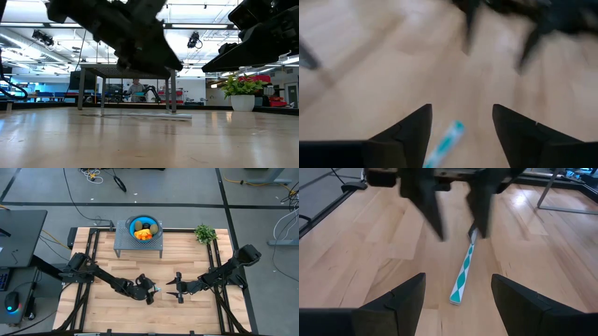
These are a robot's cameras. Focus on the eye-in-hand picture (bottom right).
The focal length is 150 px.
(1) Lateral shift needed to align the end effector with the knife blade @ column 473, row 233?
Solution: 4.2 centimeters right.
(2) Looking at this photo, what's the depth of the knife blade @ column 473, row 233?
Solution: 30.8 centimeters.
